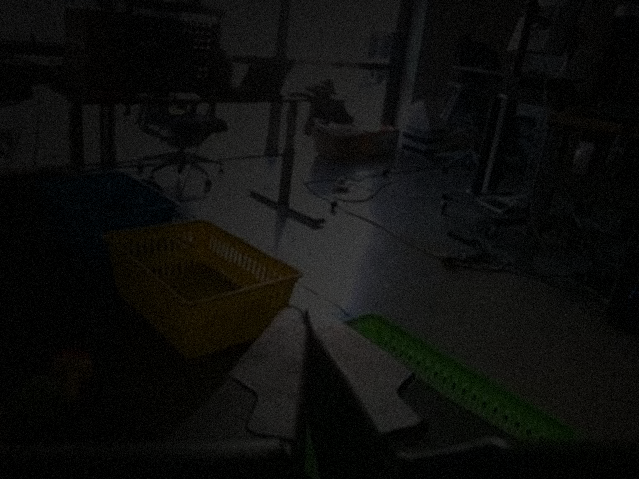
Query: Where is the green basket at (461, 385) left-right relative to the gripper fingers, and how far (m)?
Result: right: 0.112 meters
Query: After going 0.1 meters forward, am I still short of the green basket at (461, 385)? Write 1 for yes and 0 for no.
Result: 1
